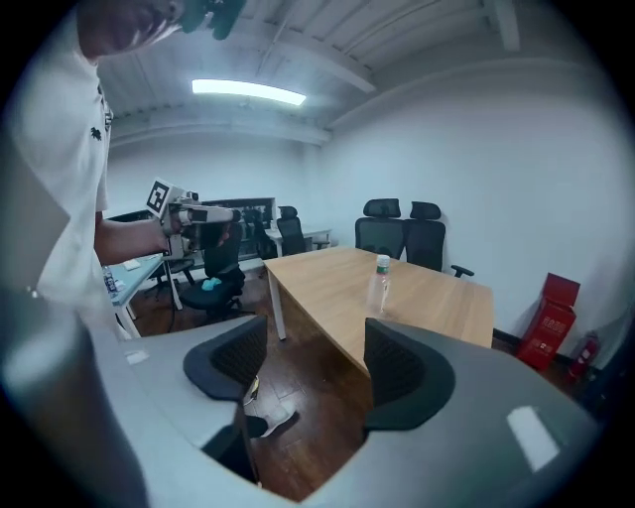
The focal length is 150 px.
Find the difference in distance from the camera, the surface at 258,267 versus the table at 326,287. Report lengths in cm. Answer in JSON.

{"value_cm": 156.2}

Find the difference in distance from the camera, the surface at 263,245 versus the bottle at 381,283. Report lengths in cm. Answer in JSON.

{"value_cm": 145.3}

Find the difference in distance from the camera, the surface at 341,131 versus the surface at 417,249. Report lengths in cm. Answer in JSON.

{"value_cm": 57.8}

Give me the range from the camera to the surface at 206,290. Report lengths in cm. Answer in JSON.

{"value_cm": 101.8}

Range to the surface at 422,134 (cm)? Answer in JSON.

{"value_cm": 101.1}

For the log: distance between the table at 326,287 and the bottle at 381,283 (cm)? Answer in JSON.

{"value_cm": 24.3}

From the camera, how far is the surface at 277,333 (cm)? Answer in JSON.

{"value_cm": 111.0}

